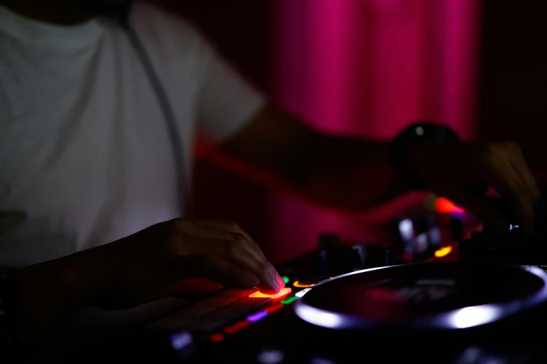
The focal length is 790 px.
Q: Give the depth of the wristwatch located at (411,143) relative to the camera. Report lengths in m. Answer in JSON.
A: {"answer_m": 1.122}
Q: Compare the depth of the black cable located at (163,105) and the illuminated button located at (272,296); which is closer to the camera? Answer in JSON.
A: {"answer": "illuminated button"}
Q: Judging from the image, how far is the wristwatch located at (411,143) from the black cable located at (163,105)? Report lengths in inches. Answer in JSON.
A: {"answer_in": 18.6}
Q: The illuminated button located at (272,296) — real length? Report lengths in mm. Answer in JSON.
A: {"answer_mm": 40}
